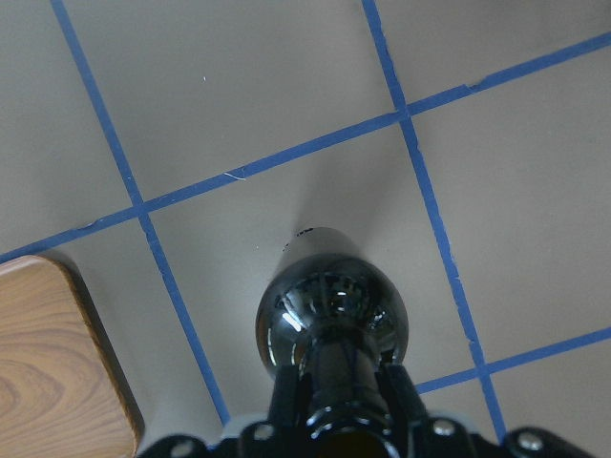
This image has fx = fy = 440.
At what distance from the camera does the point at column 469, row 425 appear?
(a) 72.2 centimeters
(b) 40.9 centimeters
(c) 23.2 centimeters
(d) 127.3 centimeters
b
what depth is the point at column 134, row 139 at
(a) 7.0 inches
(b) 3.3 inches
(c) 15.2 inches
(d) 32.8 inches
c
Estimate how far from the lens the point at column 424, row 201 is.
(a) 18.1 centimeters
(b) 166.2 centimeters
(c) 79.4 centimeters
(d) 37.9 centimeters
d
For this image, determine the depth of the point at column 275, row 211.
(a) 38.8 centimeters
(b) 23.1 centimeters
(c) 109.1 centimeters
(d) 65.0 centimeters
a
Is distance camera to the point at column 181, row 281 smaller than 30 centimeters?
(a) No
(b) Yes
a
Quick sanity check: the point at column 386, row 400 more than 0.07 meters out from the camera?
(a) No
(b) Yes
b
